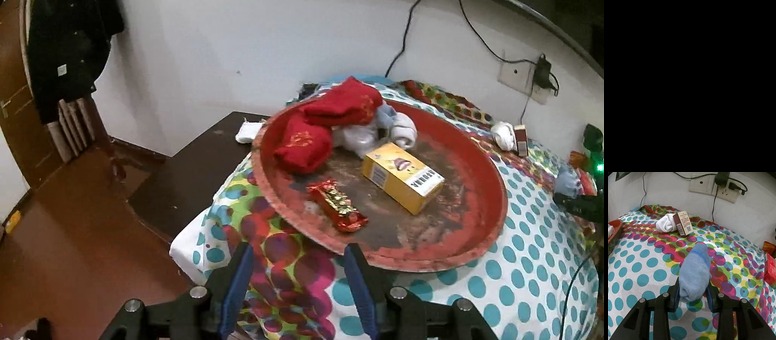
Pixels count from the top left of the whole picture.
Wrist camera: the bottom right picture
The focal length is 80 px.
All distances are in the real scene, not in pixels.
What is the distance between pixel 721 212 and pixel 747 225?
108 millimetres

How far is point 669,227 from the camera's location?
195 millimetres

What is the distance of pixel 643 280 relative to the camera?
4.54 inches

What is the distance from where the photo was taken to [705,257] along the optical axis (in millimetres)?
93

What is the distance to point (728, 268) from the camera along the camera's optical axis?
15.6cm

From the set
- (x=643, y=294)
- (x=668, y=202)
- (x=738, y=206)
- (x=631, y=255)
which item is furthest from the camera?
(x=668, y=202)

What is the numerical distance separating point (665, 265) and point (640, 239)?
121 mm

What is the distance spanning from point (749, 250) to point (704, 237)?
159 mm

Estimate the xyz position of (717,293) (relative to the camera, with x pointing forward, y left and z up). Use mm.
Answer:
(76, -28, -41)

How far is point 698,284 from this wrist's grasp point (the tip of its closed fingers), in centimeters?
5.6

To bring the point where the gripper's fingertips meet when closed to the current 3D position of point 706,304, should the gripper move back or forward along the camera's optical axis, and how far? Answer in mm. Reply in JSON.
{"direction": "back", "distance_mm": 24}

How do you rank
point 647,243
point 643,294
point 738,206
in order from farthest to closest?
point 738,206 > point 647,243 > point 643,294

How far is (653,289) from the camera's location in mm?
109

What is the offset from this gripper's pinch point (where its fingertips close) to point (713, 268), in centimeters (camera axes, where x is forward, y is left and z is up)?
(2.4, -3.8, 1.9)

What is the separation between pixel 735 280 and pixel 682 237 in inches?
6.46

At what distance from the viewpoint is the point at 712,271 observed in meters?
0.146

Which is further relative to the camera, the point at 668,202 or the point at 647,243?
the point at 668,202

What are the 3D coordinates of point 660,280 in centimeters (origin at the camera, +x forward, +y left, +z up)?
(12.1, 5.2, -4.1)

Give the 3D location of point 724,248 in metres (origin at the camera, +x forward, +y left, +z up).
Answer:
(0.198, -0.087, 0.020)

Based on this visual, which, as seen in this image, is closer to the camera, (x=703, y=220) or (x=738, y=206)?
(x=738, y=206)

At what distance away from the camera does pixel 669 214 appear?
0.189 m

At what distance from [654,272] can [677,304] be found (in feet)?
0.262

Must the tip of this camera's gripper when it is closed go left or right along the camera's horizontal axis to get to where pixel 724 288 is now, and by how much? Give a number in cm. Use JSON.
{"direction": "right", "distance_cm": 5.3}

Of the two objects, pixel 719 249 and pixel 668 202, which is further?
pixel 668 202

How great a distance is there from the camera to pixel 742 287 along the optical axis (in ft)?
0.419

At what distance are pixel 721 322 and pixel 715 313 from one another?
67 mm

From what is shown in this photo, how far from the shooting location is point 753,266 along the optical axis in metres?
0.171
